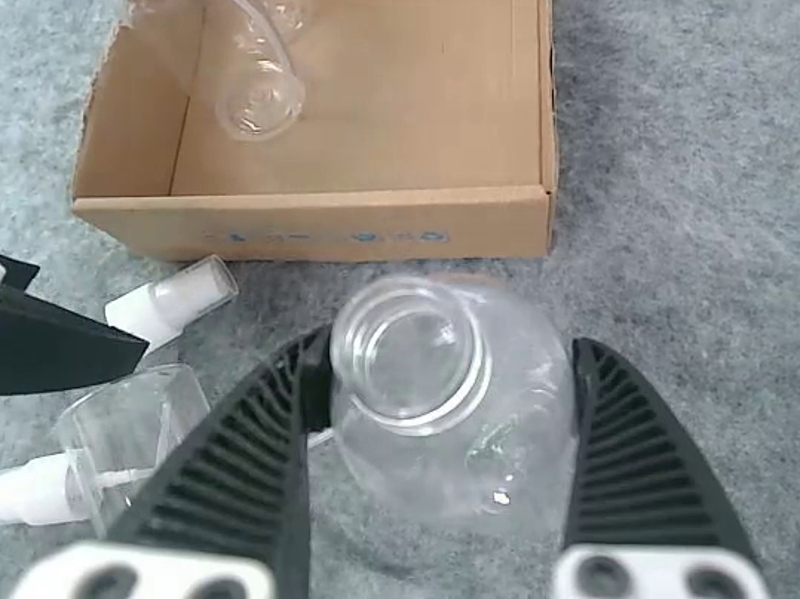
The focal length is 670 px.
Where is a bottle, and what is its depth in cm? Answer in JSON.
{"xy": [454, 399], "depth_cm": 12.6}
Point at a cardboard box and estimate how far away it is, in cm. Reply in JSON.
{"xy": [417, 154], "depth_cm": 34.4}
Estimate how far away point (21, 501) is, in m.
0.247
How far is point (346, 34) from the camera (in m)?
0.378
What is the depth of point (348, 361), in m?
0.131
